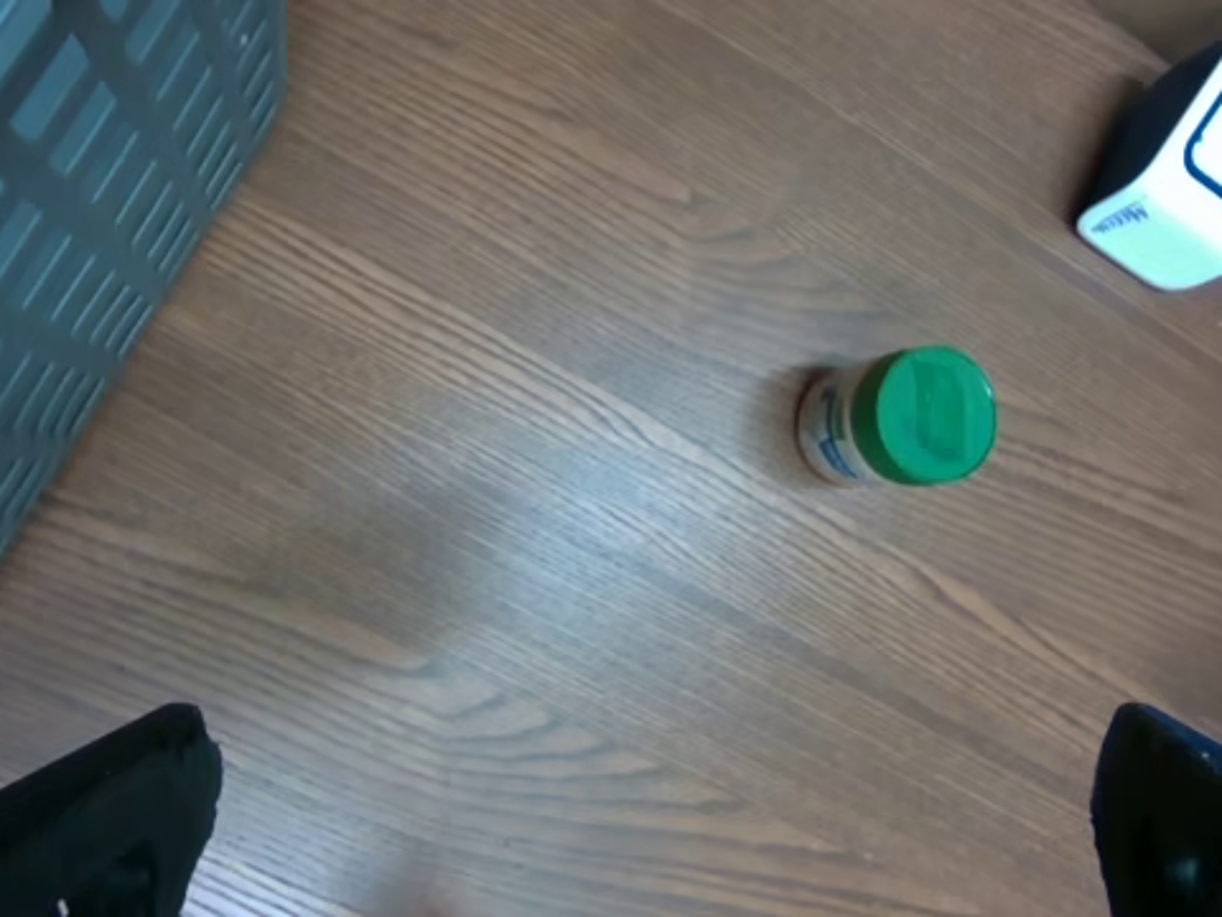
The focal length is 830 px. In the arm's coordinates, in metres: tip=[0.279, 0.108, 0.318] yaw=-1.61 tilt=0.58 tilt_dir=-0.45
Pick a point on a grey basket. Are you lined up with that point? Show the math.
Grey basket: at (34, 131)
Spot straight below the gripper: (447, 572)
Error right in the picture ≈ -0.110 m
Error up in the picture ≈ 0.117 m
Picture right, in the arm's axes = (cos(yaw), sin(yaw)) = (cos(-1.61), sin(-1.61)) = (-0.039, -0.999)
Picture up, in the arm's axes = (-sin(yaw), cos(yaw)) = (0.999, -0.039)
Move = error right * picture right + error up * picture up = -0.110 * (-0.039, -0.999) + 0.117 * (0.999, -0.039) = (0.121, 0.105) m
Target = tip + move = (0.279, 0.108) + (0.121, 0.105) = (0.400, 0.213) m
Length of the move = sqrt(0.121^2 + 0.105^2) = 0.160 m
Lined up (within 0.02 m)? 0.160 >= 0.02, so no
